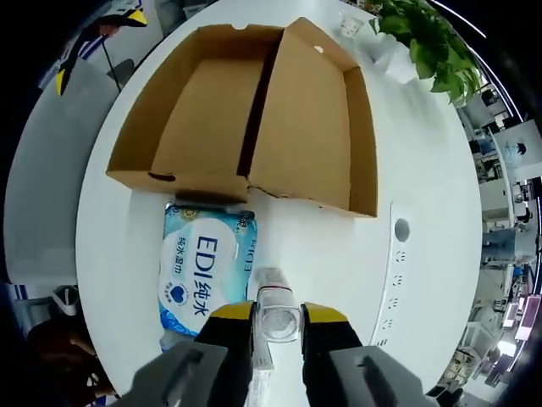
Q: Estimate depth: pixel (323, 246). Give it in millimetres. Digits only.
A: 232
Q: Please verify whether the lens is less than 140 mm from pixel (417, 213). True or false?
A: false
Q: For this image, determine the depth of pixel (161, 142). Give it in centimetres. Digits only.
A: 20.4
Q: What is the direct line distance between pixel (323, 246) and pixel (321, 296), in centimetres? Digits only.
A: 7.0
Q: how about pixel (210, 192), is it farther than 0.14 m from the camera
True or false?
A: true
